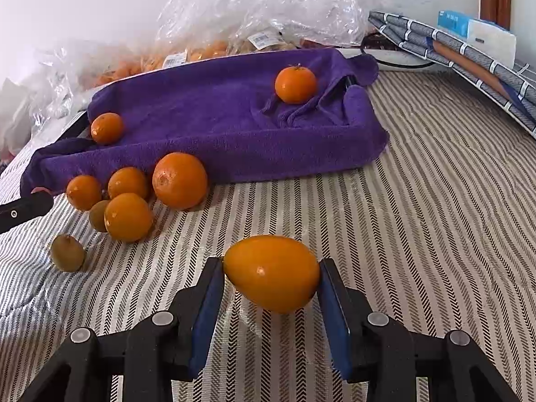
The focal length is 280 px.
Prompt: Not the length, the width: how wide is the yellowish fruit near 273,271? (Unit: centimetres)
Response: 3.6 centimetres.

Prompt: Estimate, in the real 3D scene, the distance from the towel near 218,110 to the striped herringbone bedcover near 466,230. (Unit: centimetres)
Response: 25.7 centimetres.

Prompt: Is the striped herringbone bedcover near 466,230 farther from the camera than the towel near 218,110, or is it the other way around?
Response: The towel.

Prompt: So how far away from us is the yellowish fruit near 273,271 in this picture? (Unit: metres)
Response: 0.100 metres.

